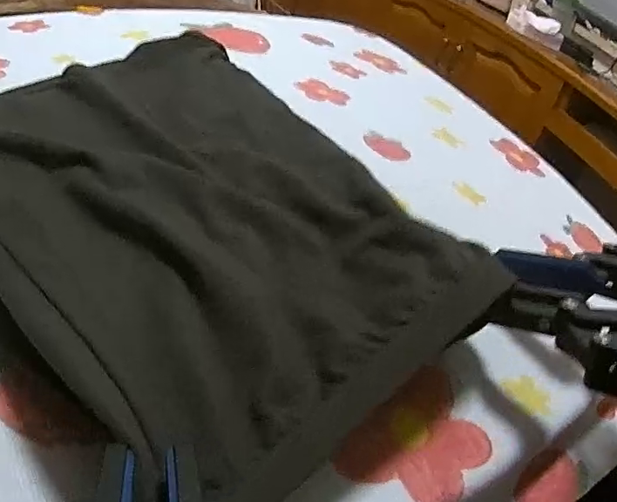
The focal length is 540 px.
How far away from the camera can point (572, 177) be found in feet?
4.419

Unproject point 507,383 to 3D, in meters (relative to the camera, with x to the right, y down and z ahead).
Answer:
(0.092, 0.054, 0.225)

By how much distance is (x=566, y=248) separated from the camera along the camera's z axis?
34.8 centimetres

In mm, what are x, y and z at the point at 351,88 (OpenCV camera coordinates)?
(41, -132, 428)

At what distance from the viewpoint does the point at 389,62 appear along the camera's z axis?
20.81 inches

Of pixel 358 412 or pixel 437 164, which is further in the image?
pixel 437 164

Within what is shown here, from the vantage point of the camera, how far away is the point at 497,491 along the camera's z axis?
0.181m

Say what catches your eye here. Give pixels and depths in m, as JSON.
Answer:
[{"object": "black pants", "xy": [164, 217], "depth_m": 0.202}]

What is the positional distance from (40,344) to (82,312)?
0.064 feet

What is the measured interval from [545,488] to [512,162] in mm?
299

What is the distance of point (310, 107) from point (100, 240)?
22.1 centimetres

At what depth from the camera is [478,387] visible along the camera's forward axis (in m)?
0.217

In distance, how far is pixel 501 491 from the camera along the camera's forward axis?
182 millimetres

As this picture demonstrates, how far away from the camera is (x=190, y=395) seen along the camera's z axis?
151 mm

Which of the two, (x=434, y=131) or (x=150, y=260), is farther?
(x=434, y=131)

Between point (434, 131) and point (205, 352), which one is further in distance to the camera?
point (434, 131)

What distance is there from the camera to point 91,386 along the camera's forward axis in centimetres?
13.8

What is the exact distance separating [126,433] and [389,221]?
0.141 metres
